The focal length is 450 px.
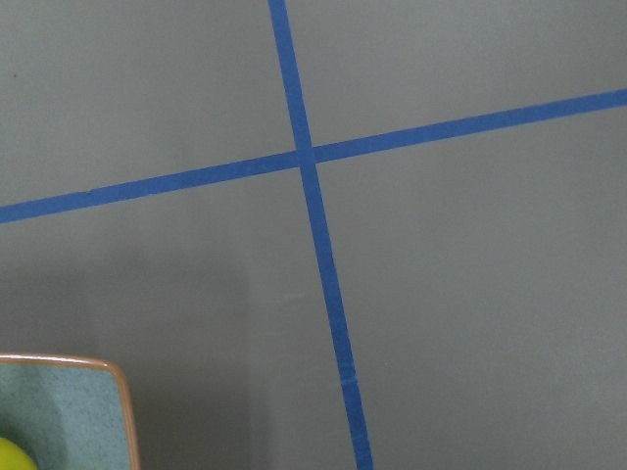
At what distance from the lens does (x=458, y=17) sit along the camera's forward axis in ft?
0.918

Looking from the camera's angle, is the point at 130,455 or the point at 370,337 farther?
the point at 370,337

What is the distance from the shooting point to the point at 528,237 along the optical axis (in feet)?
0.911

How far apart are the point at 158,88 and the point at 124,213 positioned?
79 mm

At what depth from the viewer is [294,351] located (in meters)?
0.276

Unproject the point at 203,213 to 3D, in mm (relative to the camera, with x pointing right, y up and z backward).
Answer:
(-67, 14, -277)

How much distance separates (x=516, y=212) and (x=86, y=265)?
0.264 m

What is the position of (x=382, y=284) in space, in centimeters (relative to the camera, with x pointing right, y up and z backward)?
(4.2, -2.9, -27.7)

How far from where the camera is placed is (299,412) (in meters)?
0.275

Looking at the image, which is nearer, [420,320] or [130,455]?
[130,455]

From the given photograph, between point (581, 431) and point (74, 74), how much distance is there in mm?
378

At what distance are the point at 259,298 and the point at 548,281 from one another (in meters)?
0.176

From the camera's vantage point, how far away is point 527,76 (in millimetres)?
279

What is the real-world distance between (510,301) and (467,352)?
41 millimetres

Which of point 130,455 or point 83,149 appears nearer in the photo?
point 130,455

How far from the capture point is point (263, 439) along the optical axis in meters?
0.274

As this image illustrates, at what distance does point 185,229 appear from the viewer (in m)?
0.277

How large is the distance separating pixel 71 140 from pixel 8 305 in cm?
10.8

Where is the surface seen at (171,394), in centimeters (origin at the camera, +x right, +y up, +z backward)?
(-8.6, -9.5, -27.5)

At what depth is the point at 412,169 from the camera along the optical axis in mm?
278

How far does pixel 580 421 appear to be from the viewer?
0.903 feet
